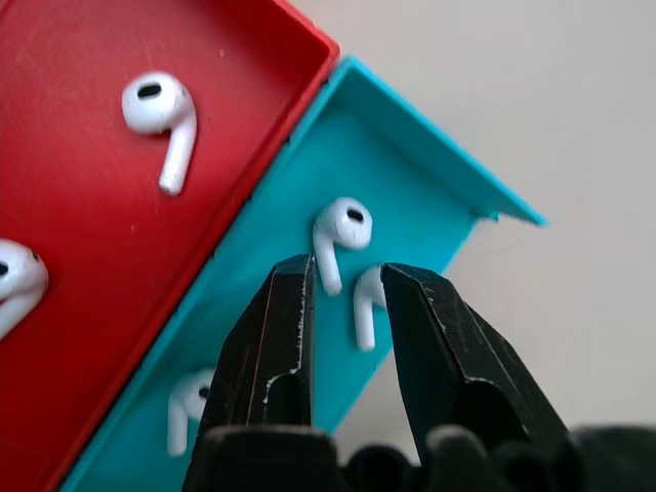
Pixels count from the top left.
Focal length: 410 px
[request] What's the camera's distance to the cyan tray at x=431, y=155?
[reply] 125 mm.
[request] What's the camera's distance to the spot at pixel x=228, y=241?
[reply] 108 mm.
[request] What's the camera's distance to the spot at pixel x=37, y=165?
[reply] 117 mm.
[request] What's the camera's distance to the spot at pixel x=548, y=406?
[reply] 60 mm.
